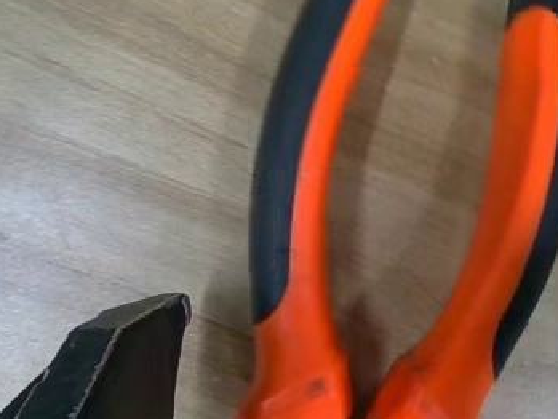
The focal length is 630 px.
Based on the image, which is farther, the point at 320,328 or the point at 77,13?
the point at 77,13

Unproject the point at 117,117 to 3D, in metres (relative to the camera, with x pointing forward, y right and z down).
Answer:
(0.125, -0.030, -0.017)

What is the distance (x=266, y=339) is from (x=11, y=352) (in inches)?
1.97

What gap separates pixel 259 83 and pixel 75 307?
0.055 metres

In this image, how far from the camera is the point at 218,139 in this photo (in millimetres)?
125

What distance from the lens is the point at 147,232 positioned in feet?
0.406

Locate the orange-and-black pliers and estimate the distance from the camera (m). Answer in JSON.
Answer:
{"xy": [507, 215], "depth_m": 0.105}

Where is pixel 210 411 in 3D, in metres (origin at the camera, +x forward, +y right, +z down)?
(0.120, -0.013, 0.039)

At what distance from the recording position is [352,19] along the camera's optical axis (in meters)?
0.109

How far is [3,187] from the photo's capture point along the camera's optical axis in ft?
0.404

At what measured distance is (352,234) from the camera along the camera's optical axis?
124 mm

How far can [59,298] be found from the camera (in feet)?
0.399

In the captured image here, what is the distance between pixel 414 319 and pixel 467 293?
0.068 feet

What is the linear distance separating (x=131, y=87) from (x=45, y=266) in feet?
0.123

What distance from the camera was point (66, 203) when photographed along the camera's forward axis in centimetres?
12.4

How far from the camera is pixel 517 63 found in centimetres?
11.3

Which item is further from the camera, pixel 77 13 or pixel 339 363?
pixel 77 13
